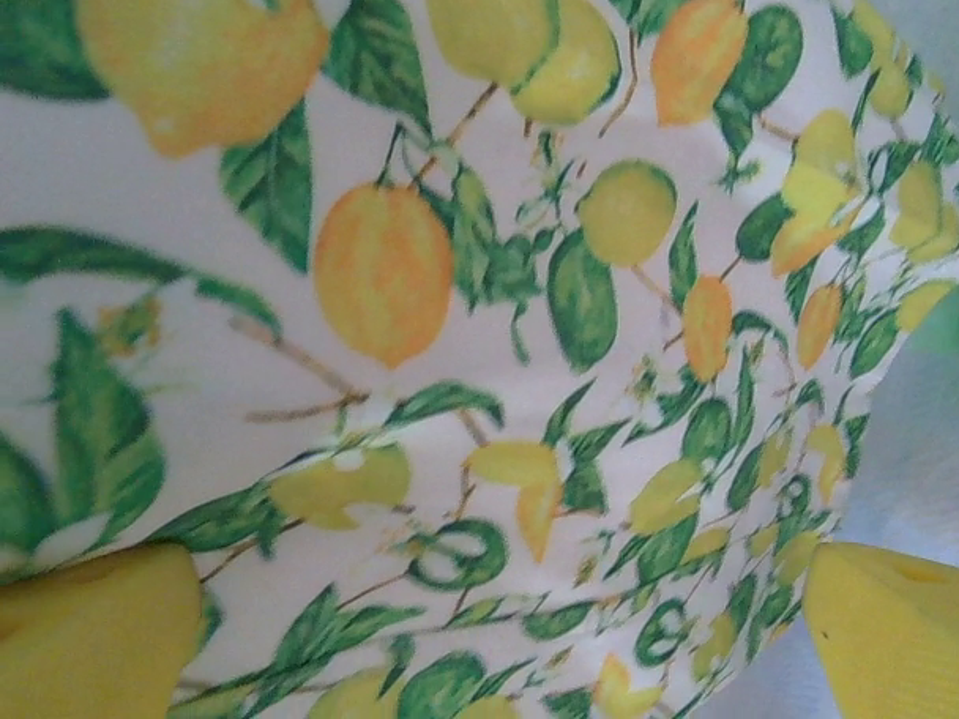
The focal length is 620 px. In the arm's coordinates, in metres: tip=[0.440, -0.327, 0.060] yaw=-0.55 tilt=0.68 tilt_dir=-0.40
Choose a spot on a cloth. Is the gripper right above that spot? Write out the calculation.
Cloth: at (485, 391)
Going straight down, the gripper lands at: (433, 518)
Offset right in the image ≈ 0.010 m
Offset up in the image ≈ 0.022 m
Image right, in the arm's axes = (cos(yaw), sin(yaw)) = (cos(-0.55), sin(-0.55)) = (0.853, -0.523)
Image up, in the arm's axes = (-sin(yaw), cos(yaw)) = (0.523, 0.853)
Move = offset right · image right + offset up · image up = 0.010 · (0.853, -0.523) + 0.022 · (0.523, 0.853) = (0.020, 0.014) m
Target = tip + move = (0.440, -0.327) + (0.020, 0.014) = (0.460, -0.313) m
Distance to move = √(0.020² + 0.014²) = 0.024 m
Lined up (within 0.02 m)? 0.024 ≥ 0.02, so no
